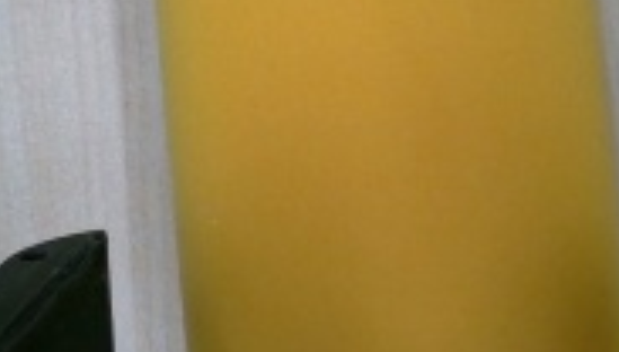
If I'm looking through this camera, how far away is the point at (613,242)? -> Approximately 11.4 cm.
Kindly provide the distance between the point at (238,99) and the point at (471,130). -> Approximately 3.6 cm.
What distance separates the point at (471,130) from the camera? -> Roughly 11.3 cm from the viewpoint.
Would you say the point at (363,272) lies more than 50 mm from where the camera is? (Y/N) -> Y
